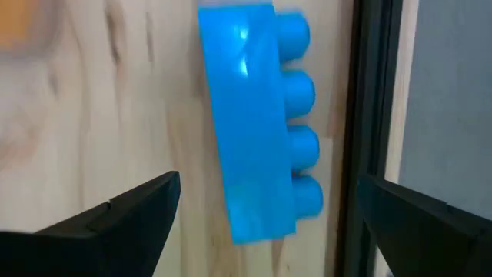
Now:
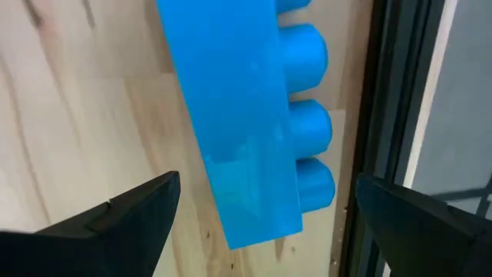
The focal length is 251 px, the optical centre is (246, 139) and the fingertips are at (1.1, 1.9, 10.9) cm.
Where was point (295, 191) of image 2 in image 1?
[290, 196]
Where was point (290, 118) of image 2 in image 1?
[288, 137]
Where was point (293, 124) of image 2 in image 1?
[289, 142]
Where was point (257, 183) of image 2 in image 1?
[259, 185]
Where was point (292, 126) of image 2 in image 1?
[288, 143]
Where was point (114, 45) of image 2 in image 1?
[163, 76]
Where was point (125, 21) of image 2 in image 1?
[174, 60]
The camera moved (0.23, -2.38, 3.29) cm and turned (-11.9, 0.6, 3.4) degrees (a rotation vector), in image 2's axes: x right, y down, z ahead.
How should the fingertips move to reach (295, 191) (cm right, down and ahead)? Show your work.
In image 1: (290, 196)
Lens distortion: small
Without the rotation = (290, 196) rotated by (11.9, -0.6, -3.4) degrees = (288, 140)
Parallax in y = 140 - 191 = -51 px
Pixels from centre = 140 - 139 = 1 px
Depth = (focal length × move down - pixels from centre × move ahead) / parallax = (251 × (-2.38) - 1 × 3.29) / (-51) = (-597.38 - 3.29) / (-51) = -600.67 / (-51) = 11.8 cm
Right of the camera = (x - centre x) × depth / focal length = (295 - 246) × 11.8 / 251 = 2.3 cm
Down from the camera = (y - centre y) × depth / focal length = (191 - 139) × 11.8 / 251 = 2.4 cm
Offset = (right, down, depth) - fingertips = (2.3, 2.4, 11.8) - (1.1, 1.9, 10.9) = (1.2, 0.5, 0.9) cm
Between the fingers? maybe
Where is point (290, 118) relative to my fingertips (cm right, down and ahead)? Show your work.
In image 1: (288, 137)
Lens distortion: small
Without the rotation = (288, 137) rotated by (11.9, -0.6, -3.4) degrees = (285, 82)
Parallax in y = 82 - 118 = -36 px
Pixels from centre = 82 - 139 = -57 px
Depth = (focal length × move down - pixels from centre × move ahead) / parallax = (251 × (-2.38) - (-57) × 3.29) / (-36) = (-597.38 - (-187.53)) / (-36) = -409.85 / (-36) = 11.4 cm
Right of the camera = (x - centre x) × depth / focal length = (290 - 246) × 11.4 / 251 = 2.0 cm
Down from the camera = (y - centre y) × depth / focal length = (118 - 139) × 11.4 / 251 = -1.0 cm
Offset = (right, down, depth) - fingertips = (2.0, -1.0, 11.4) - (1.1, 1.9, 10.9) = (0.9, -2.9, 0.5) cm
Between the fingers? no
